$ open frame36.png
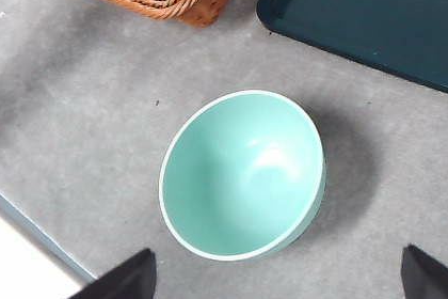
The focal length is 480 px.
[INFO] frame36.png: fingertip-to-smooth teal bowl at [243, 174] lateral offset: Left by 1.1 inches.
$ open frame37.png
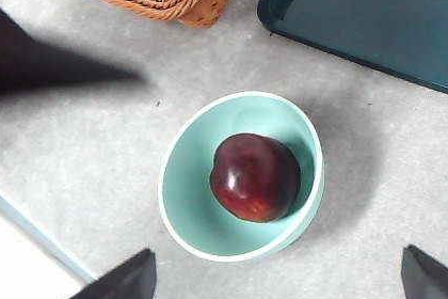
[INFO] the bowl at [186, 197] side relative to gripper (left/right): Left.
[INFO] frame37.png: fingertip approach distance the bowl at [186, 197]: 8.3 inches.
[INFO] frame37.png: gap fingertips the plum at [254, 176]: 7.6 inches.
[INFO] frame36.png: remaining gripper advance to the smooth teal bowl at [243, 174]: 9.5 inches.
